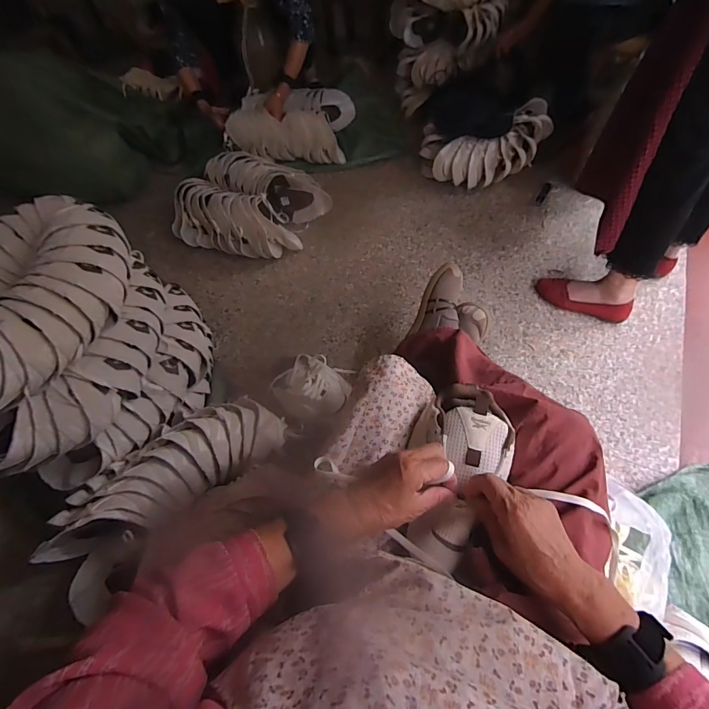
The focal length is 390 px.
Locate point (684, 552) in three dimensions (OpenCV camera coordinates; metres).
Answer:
(0.645, 0.386, 0.770)

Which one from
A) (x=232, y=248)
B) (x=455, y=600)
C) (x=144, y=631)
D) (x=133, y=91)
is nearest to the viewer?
(x=144, y=631)

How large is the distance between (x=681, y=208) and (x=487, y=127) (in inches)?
27.78

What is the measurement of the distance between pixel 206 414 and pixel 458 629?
69.4 centimetres

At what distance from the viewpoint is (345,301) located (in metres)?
1.156

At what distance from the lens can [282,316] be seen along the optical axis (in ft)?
3.748

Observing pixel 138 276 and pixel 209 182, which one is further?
pixel 209 182

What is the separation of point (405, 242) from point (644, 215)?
24.77 inches

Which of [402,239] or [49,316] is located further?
[402,239]

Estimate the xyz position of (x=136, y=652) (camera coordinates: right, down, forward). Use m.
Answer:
(-0.151, 0.205, 0.278)

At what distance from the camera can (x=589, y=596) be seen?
1.131 feet

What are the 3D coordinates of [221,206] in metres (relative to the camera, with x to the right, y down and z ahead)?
(-0.417, -0.463, 1.220)

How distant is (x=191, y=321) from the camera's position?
0.924 metres

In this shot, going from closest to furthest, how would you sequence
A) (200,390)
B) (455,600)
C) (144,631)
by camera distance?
(144,631) → (455,600) → (200,390)

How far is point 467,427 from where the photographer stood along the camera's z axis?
0.467m

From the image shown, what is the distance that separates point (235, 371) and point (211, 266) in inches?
16.41

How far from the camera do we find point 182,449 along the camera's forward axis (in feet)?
2.600

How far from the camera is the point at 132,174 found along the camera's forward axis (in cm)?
147.7

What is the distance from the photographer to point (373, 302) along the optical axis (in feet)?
3.751

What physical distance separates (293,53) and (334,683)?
173.8 cm

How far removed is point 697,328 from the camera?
1.029 meters

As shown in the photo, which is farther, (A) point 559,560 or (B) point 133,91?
(B) point 133,91

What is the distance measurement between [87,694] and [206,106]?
1748mm
